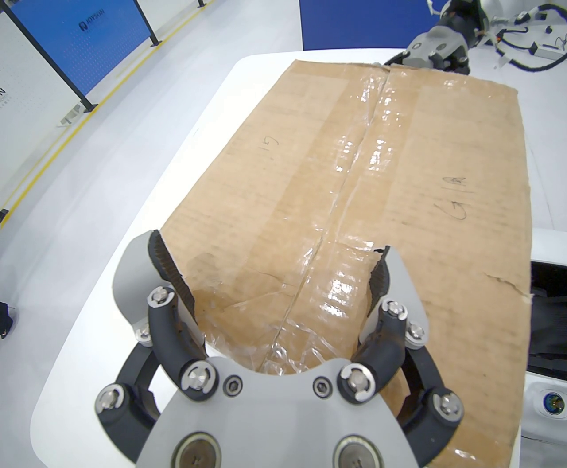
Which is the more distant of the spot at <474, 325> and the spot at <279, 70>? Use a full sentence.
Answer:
In terms of distance to the camera, between the spot at <474, 325> and the spot at <279, 70> the larger belongs to the spot at <279, 70>.
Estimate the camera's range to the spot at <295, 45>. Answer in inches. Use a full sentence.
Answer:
The spot at <295, 45> has a depth from the camera of 80.3in.
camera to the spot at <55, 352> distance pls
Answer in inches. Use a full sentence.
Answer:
The z-distance from the camera to the spot at <55, 352> is 39.9in.
